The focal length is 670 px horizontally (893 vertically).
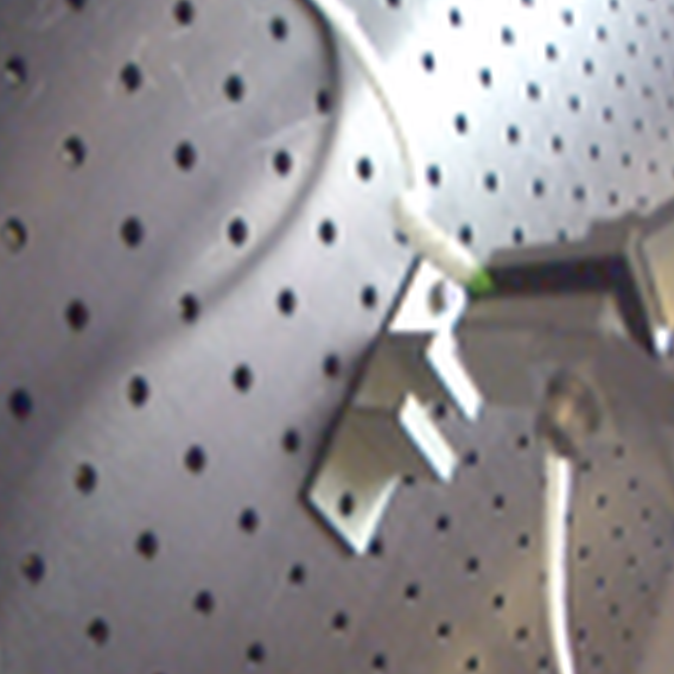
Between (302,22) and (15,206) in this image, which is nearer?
(15,206)

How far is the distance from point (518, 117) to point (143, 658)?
22.8 centimetres

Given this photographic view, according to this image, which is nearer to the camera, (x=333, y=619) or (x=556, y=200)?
(x=333, y=619)

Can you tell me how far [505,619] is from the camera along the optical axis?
288mm

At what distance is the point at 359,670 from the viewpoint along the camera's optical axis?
0.782 ft

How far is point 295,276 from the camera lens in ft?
0.724

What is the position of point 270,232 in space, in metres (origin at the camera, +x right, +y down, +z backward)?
(-0.022, -0.025, -0.214)

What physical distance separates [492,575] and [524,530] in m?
0.025

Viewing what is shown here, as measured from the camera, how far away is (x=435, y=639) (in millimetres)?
262

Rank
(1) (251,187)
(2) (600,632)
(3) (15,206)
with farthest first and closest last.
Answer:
1. (2) (600,632)
2. (1) (251,187)
3. (3) (15,206)

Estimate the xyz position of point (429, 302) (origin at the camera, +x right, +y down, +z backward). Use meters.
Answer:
(0.035, -0.010, -0.253)

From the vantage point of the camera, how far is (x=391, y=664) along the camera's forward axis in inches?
9.74

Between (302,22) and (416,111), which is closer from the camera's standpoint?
(302,22)

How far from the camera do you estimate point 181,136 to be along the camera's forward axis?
0.195 m

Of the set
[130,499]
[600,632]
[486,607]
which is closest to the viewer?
[130,499]

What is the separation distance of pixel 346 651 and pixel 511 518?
0.096 meters

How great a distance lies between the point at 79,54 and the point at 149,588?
0.393 feet

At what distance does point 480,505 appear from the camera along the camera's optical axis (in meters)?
0.276

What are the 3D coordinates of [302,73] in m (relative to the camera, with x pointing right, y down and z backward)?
(-0.012, -0.067, -0.220)

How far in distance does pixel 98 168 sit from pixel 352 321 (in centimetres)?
9.7

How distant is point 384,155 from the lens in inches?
9.58

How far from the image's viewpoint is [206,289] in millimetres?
201

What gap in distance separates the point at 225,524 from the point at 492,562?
5.18 inches
